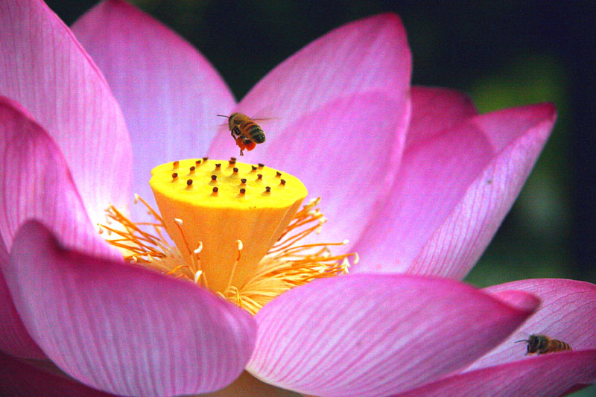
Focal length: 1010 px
Which one is closer up, point 439,146 or the yellow seed pod? Reply in plain English.
Answer: Between point 439,146 and the yellow seed pod, the one closer to the camera is the yellow seed pod.
Which one is closer up, the bee on petal @ 544,345 or point 201,65? Reply in plain English.
Answer: Between the bee on petal @ 544,345 and point 201,65, the one closer to the camera is the bee on petal @ 544,345.
How far from the camera would you say the pink lotus petal @ 376,332 is? Reply in plain English.
Answer: Relative to the camera, the pink lotus petal @ 376,332 sits at a depth of 19.5 centimetres.
How far is the bee on petal @ 544,345 away from the yellow seed pod @ 225,214? Reply in plain English.
Answer: The distance separating the bee on petal @ 544,345 and the yellow seed pod @ 225,214 is roughly 8.0 centimetres.
What's the distance to point 286,313 from the camera position? Reply in plain English.
Answer: The distance from the camera to point 286,313 is 19.9 centimetres.
What's the range from the camera to point 208,305? Reply in plain English.
Answer: The distance from the camera to point 208,305 is 18.2 centimetres.
Estimate the distance that separates point 208,305 and the pink lotus petal @ 376,332. Reply in plain English.
Answer: Measured point to point, point 208,305 and the pink lotus petal @ 376,332 are 3.4 centimetres apart.
Between point 286,313 and point 439,146, what's the distance? Reply in plain English.
Answer: Between point 286,313 and point 439,146, the distance is 11.0 centimetres.
